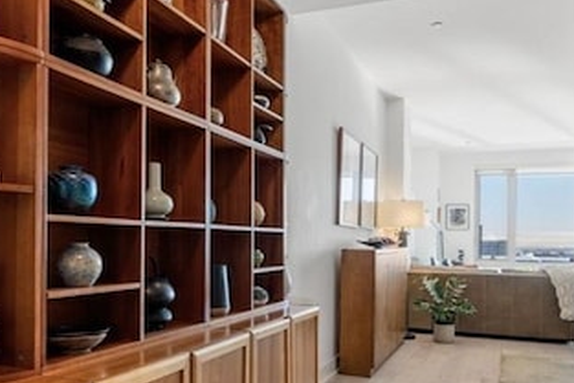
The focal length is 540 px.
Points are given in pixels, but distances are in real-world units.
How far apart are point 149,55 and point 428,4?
2394mm

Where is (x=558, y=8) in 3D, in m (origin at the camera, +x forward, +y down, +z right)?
(3.86, -1.27, 1.91)

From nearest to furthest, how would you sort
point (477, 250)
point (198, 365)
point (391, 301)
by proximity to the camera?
1. point (198, 365)
2. point (391, 301)
3. point (477, 250)

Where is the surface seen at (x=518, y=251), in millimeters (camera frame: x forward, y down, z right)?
(9372, 1095, 4110)

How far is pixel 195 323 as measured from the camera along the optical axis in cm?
199

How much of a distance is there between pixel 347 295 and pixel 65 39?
126 inches

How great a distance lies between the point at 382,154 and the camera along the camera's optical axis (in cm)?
624

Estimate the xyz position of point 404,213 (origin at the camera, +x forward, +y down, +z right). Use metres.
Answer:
(5.69, 0.25, 1.26)

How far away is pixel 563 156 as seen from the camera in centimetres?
908

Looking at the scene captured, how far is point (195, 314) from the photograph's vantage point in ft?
6.61

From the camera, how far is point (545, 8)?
3865mm

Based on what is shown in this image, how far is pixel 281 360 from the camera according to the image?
85.0 inches

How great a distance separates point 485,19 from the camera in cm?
408

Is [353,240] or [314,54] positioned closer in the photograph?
[314,54]

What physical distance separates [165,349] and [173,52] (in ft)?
3.88

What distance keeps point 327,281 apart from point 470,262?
238 inches

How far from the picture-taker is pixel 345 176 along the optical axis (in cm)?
463

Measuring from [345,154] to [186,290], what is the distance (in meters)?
2.79

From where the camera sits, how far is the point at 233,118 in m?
2.44

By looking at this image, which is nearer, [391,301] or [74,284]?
[74,284]

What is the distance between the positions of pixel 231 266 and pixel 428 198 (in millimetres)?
7545

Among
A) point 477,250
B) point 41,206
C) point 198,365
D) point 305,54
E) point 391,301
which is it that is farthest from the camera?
point 477,250

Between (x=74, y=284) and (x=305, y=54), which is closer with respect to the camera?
(x=74, y=284)
